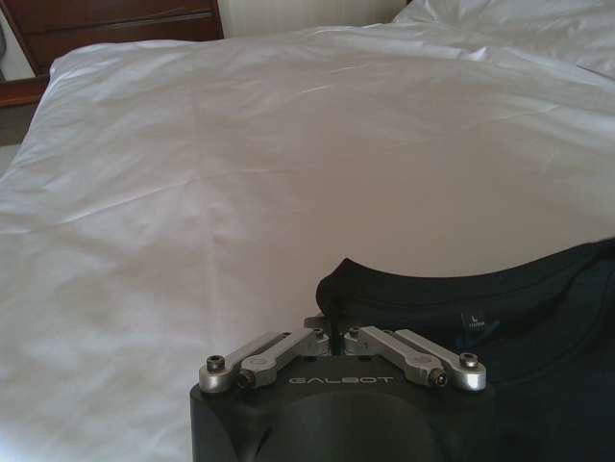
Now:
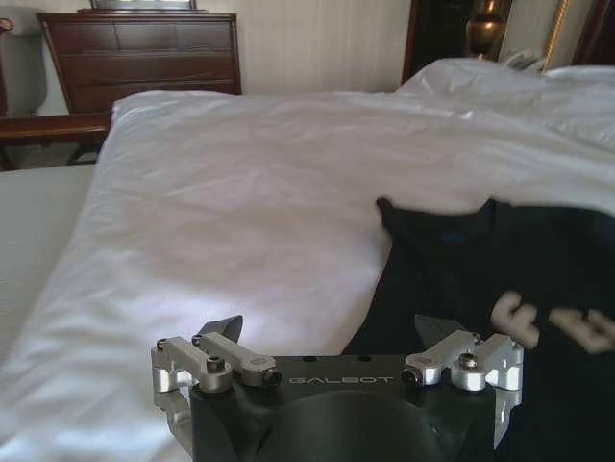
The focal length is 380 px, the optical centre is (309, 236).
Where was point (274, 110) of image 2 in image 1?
[235, 64]
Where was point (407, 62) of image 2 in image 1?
out of view
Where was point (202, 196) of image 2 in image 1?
[105, 225]
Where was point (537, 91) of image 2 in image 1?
[575, 15]
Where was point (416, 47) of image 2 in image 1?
out of view
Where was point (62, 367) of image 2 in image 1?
out of view
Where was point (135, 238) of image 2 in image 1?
out of view
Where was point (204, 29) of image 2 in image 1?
out of view
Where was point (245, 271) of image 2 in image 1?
[119, 393]
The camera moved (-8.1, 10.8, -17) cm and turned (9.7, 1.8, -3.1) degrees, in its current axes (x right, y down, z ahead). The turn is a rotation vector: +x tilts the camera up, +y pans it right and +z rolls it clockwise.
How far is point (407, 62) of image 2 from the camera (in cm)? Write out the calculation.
Match in image 1: out of view, so can't triangulate
Estimated depth: about 338.0 cm
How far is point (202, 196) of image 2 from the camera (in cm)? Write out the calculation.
Match in image 1: (105, 225)
Lens distortion: small
With the camera's turn undone = (105, 225) rotated by (-9.7, -1.8, 3.1) degrees = (87, 278)
Shift in x = 87 - 202 = -115 px
Pixels from centre = 87 - 309 = -222 px
Depth = (focal length * move right - pixels from centre * move ahead) / shift = (380 * (-8.1) - (-222) * (-17)) / (-115) = (-3078 - 3774) / (-115) = -6852 / (-115) = 59.6 cm
